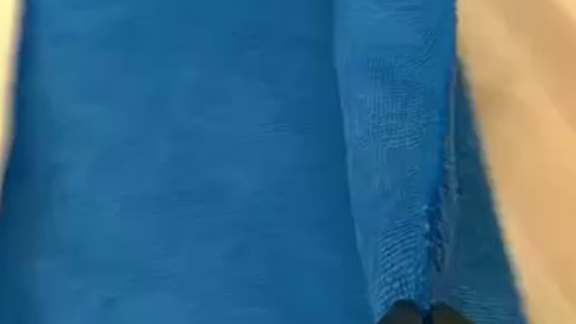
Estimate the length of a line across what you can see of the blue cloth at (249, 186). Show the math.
Actual size ≈ 17.3 cm
Edges: (2, 186), (487, 186)
Size in the image = 487 - 2 = 485 px
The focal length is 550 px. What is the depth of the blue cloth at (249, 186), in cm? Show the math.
Depth = focal length * actual size / size in the image = 550 * 17.3 / 485 = 19.6 cm
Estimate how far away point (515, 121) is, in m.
0.217
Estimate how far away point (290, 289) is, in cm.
18.4
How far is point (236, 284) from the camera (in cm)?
18.4
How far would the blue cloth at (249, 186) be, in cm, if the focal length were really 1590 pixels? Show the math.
Depth = focal length * actual size / size in the image = 1590 * 17.3 / 485 = 56.7 cm
